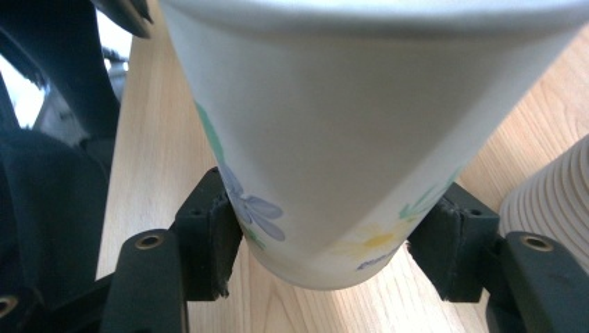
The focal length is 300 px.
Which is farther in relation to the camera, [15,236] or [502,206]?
[15,236]

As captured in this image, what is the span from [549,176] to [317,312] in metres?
0.134

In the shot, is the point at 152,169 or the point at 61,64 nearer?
the point at 152,169

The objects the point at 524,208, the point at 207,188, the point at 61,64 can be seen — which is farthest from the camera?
the point at 61,64

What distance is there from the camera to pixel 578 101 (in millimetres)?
224

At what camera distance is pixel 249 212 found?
6.7cm

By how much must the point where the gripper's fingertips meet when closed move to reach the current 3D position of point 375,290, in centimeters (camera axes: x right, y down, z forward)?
(3.5, 6.1, 5.0)

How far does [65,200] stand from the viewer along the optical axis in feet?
0.825

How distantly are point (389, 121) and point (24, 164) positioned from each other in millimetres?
319

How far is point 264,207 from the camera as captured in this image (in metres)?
0.060

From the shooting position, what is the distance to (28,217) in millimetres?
227

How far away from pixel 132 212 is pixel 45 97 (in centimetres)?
122.2

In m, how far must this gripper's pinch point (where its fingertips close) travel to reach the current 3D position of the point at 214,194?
0.044

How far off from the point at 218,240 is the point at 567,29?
2.85 inches

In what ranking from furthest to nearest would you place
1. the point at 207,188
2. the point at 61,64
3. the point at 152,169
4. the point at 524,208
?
1. the point at 61,64
2. the point at 152,169
3. the point at 524,208
4. the point at 207,188

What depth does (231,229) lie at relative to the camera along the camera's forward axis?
84 millimetres

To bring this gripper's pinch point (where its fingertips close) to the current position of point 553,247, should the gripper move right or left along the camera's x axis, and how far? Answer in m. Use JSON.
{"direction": "right", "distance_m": 0.046}

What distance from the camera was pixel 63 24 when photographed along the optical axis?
33.3 centimetres

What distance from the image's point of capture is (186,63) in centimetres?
4.4

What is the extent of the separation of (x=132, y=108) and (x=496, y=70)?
0.854 ft

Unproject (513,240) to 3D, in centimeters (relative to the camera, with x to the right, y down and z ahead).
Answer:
(4.8, 1.6, 6.5)

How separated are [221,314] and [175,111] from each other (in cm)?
15.5

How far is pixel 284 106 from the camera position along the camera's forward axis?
0.039m

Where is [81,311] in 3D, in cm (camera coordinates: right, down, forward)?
(-4.5, 3.1, 6.3)

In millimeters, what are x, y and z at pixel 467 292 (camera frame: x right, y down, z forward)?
(43, 31, 75)

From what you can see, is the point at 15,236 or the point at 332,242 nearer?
the point at 332,242

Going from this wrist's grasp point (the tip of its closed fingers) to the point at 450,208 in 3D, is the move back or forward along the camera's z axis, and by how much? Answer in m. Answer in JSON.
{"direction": "back", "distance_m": 0.037}
